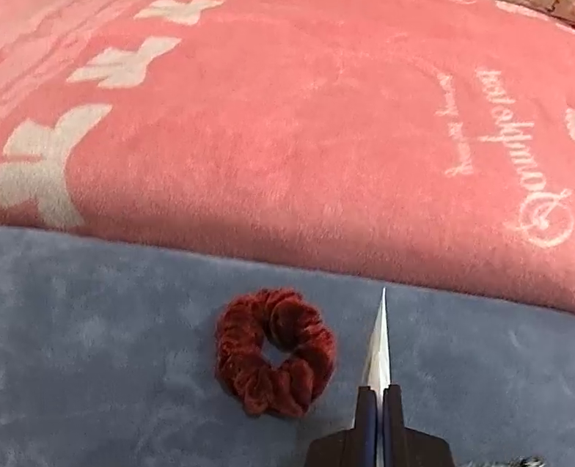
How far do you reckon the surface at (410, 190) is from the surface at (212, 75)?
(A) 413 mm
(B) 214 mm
(B) 214 mm
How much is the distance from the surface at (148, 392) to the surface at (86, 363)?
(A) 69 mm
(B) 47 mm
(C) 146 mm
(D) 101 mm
(B) 47 mm
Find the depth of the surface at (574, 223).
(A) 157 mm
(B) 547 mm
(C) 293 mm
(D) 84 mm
(C) 293 mm
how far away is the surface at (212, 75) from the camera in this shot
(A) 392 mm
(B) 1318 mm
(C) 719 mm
(A) 392 mm
